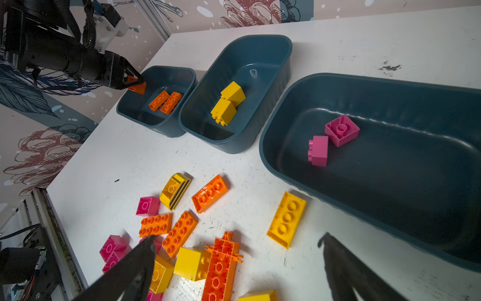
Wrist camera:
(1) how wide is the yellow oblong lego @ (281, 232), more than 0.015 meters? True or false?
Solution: True
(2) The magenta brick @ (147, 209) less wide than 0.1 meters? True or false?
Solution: True
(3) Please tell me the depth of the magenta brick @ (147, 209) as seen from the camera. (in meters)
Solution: Approximately 0.322 meters
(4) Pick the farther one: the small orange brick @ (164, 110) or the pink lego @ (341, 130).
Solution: The small orange brick
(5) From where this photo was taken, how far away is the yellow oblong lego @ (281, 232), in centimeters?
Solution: Approximately 23.0 centimeters
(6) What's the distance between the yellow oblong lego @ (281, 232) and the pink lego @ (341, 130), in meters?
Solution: Approximately 0.165 meters
